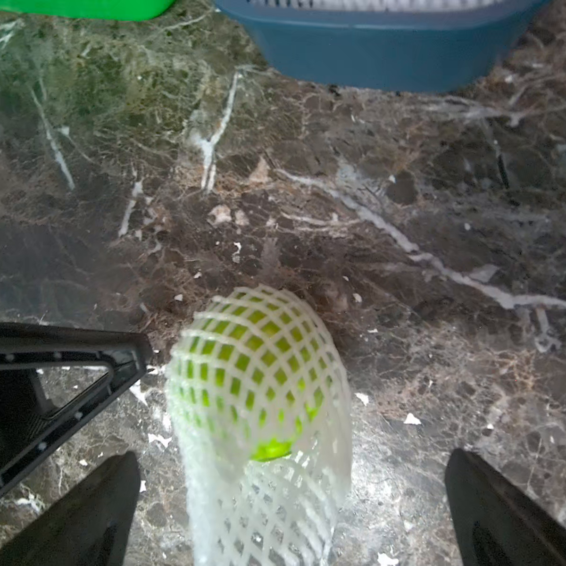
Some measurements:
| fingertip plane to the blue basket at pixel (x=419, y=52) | 9.4 cm |
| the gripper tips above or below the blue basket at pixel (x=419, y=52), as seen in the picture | Below |
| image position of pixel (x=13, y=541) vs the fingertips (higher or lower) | Lower |
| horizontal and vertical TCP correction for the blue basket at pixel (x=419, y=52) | Right 5.2 cm, then up 11.1 cm |
